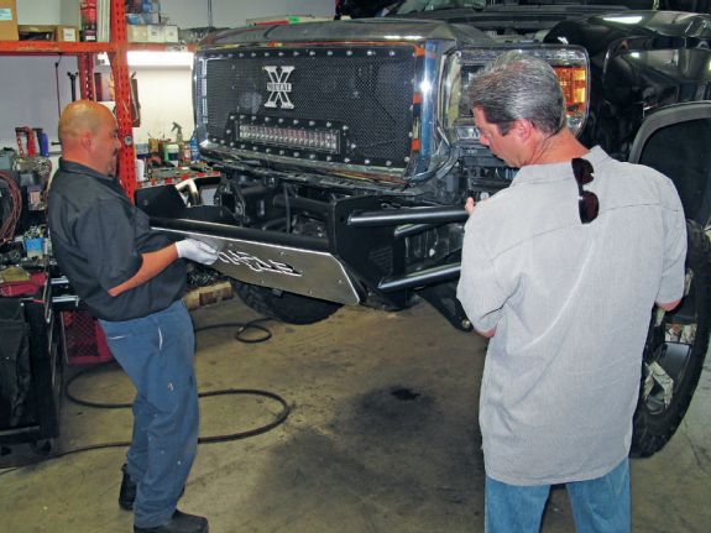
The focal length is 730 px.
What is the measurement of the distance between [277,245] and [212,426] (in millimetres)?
1391

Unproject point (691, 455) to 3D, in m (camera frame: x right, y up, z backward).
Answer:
(1.54, -0.87, -3.39)

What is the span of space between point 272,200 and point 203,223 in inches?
25.1

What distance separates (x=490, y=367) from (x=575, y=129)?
1204mm

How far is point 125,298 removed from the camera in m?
2.64

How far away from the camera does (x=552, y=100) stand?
1.59m

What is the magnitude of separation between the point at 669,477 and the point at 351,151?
1.97m

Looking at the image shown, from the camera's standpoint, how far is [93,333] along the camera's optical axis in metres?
4.52

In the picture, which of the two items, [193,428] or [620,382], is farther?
[193,428]

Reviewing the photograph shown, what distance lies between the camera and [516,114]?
5.22 ft

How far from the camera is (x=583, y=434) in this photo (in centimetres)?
175

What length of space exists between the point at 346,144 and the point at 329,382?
174 cm

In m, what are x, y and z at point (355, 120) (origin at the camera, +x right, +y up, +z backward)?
(0.00, 0.58, -2.90)

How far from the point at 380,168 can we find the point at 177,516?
5.11 feet

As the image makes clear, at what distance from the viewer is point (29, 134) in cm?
501

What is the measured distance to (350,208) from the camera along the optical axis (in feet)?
8.54

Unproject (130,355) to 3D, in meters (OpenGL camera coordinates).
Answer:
(-0.85, -0.33, -2.72)

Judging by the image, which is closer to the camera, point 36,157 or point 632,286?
point 632,286

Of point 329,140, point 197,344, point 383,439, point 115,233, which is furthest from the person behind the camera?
point 197,344

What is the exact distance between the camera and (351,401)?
397cm

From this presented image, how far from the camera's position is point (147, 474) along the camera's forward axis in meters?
2.74

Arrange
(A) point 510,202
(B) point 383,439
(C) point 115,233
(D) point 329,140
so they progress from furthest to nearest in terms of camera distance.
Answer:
(B) point 383,439 → (D) point 329,140 → (C) point 115,233 → (A) point 510,202
